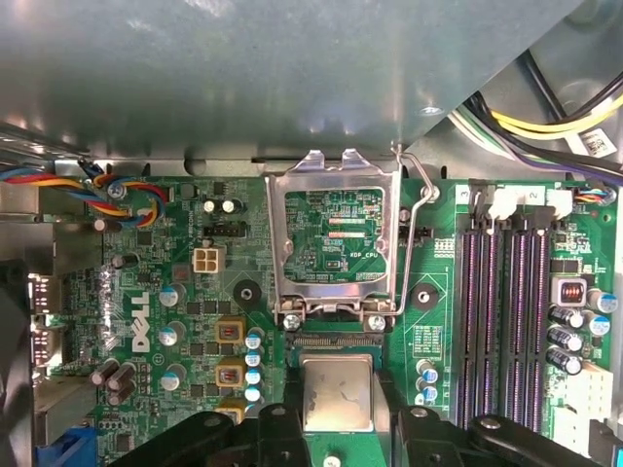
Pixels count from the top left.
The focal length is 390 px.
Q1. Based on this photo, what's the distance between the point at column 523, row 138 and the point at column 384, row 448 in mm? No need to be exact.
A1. About 134 millimetres, straight-line.

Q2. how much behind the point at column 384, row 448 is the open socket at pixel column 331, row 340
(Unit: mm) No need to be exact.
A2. 38 millimetres behind.

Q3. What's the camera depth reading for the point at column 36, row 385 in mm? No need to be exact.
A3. The depth is 153 millimetres.

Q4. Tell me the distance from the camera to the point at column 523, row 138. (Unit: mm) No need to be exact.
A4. 162 millimetres or so.

